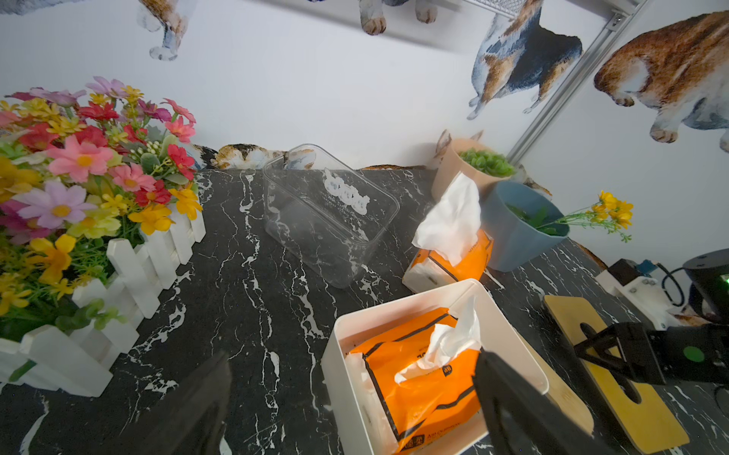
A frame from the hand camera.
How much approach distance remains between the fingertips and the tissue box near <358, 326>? 13.7 cm ahead.
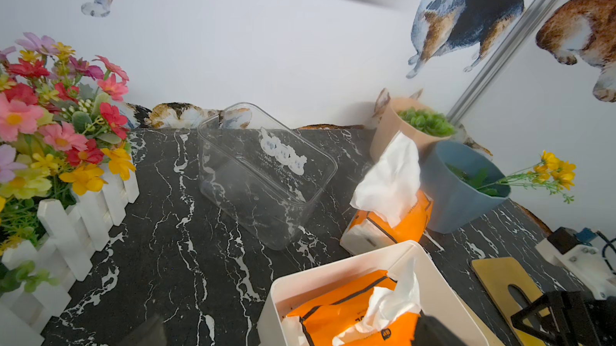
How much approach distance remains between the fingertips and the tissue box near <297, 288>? 13.6 cm ahead.
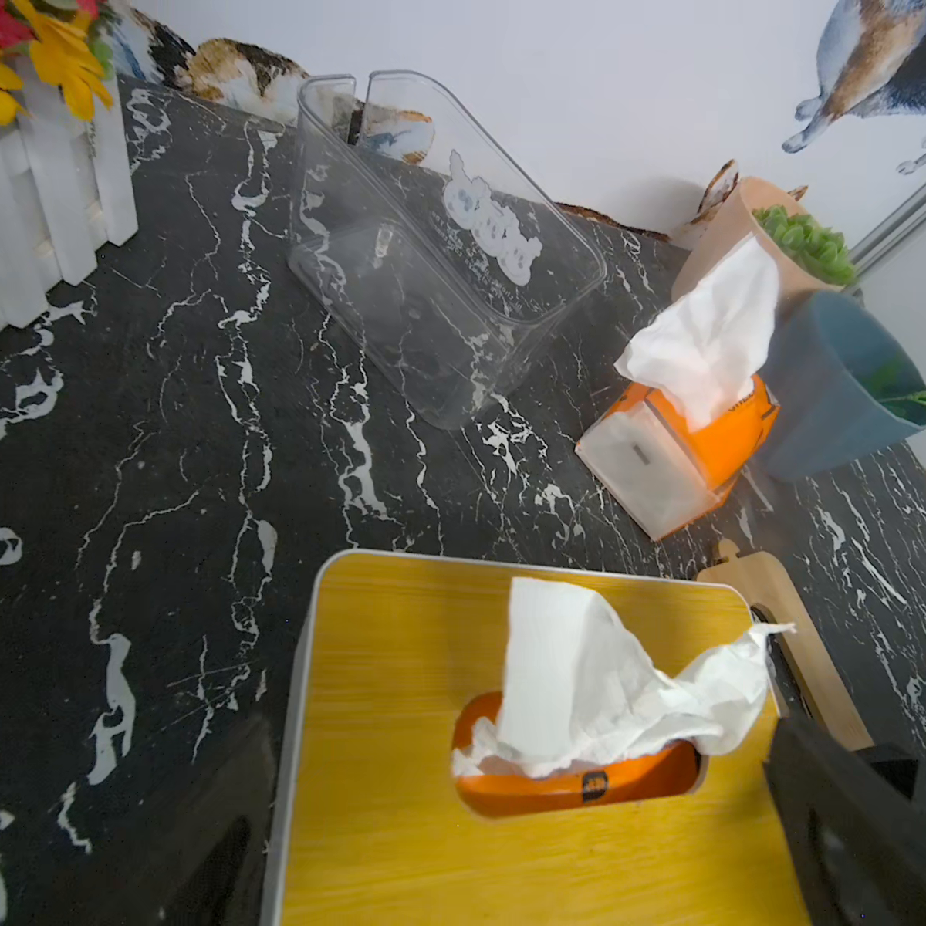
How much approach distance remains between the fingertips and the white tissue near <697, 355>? 29.8 cm ahead.
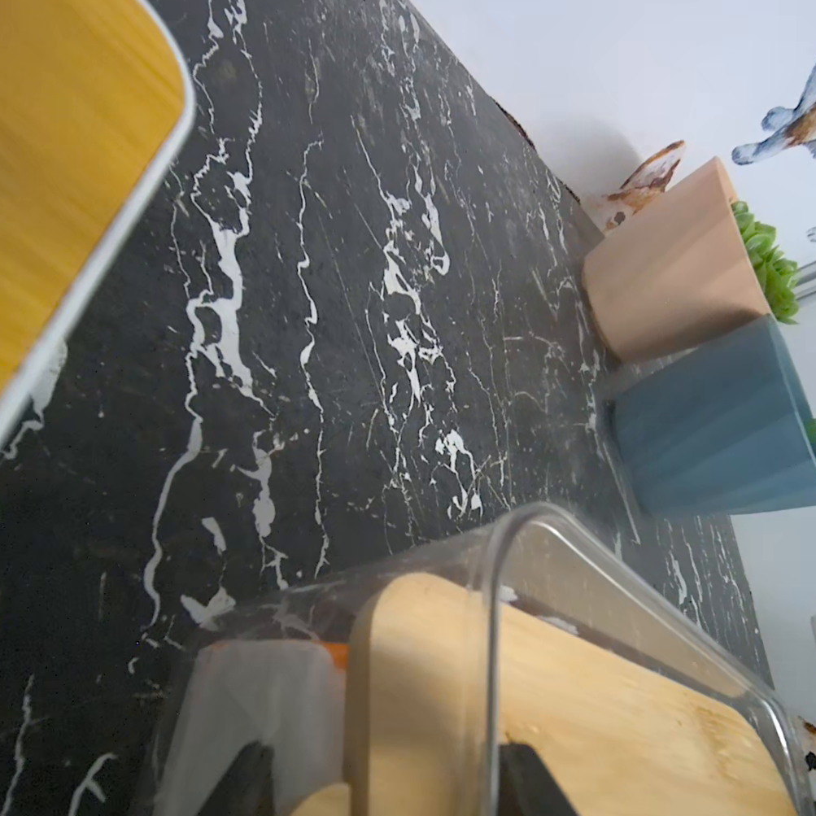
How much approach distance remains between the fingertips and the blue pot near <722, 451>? 28.3 cm ahead.
